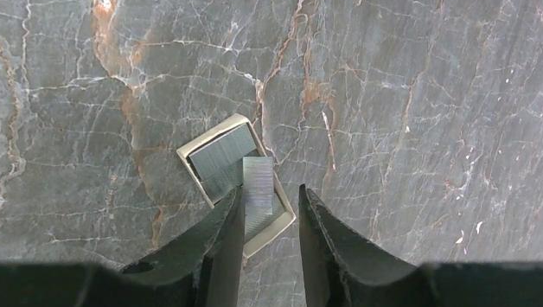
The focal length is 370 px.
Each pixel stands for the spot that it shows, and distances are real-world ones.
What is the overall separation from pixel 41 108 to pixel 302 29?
104mm

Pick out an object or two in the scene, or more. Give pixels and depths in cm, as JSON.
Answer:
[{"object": "staple box", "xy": [212, 132], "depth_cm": 14.5}]

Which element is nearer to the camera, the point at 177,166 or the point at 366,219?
the point at 177,166

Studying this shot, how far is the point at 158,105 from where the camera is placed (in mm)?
139

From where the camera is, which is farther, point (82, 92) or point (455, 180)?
point (455, 180)

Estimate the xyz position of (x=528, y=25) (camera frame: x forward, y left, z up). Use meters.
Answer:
(0.254, -0.178, 0.088)

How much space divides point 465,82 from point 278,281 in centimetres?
16.8

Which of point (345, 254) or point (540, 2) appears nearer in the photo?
point (345, 254)

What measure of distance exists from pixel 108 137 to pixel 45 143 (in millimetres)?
19

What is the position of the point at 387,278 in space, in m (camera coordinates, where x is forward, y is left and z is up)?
(0.067, -0.021, -0.022)

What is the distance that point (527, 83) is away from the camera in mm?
275

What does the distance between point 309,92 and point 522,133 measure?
0.718 ft

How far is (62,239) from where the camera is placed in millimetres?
134

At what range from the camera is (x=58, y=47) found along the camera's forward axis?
117mm

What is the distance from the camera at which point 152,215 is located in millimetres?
150

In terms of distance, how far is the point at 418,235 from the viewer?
0.256m

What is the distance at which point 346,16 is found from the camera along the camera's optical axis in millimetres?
172

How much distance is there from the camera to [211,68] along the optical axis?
0.145 meters
